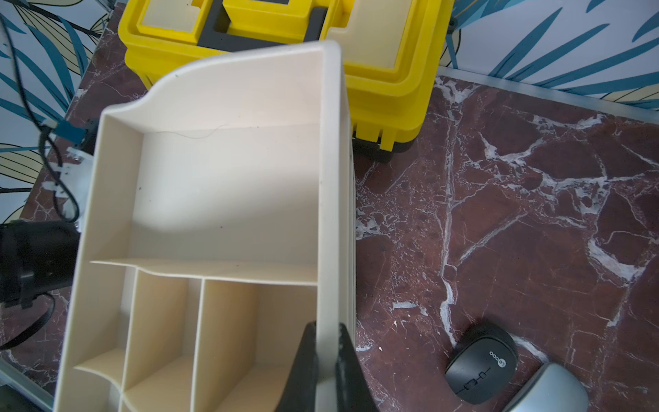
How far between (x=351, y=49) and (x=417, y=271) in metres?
0.286

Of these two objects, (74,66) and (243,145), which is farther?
(74,66)

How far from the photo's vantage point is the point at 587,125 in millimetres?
337

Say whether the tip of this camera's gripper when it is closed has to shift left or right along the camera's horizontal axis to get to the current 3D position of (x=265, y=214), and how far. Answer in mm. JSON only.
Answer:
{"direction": "left", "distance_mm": 40}

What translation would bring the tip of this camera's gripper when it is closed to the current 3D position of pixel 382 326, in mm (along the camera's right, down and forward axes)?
(86, 120, 246)

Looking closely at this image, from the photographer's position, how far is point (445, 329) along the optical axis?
32.8 cm

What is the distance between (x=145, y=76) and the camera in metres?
0.286

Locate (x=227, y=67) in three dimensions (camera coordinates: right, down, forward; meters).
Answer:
(-0.048, -0.063, 0.115)

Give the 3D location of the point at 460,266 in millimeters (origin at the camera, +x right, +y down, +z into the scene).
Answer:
(199, 87, 337)

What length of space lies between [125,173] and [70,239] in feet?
0.296

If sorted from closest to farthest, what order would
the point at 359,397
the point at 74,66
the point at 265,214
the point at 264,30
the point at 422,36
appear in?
the point at 359,397 < the point at 265,214 < the point at 422,36 < the point at 264,30 < the point at 74,66

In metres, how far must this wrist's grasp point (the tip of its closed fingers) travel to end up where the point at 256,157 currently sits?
0.112

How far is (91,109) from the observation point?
0.488 meters

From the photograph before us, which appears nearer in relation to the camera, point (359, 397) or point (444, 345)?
point (359, 397)

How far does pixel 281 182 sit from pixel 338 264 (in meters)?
0.085

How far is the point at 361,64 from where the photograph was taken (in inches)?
8.26

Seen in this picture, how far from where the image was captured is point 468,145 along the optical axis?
359mm

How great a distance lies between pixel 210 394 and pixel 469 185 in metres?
0.380

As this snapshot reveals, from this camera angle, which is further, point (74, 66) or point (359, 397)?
point (74, 66)

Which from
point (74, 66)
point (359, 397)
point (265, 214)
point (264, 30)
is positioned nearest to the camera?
point (359, 397)

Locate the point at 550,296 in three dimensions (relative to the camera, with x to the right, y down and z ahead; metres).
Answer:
(0.309, 0.119, 0.315)

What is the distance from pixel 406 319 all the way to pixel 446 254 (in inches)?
4.21

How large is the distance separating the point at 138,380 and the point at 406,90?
26.8cm

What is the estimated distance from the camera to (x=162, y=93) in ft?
0.446

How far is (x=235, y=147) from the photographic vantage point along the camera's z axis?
16.2cm

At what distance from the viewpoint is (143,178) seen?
172 mm

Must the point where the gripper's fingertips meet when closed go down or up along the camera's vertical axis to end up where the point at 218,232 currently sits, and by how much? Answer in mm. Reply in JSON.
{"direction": "up", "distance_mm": 31}
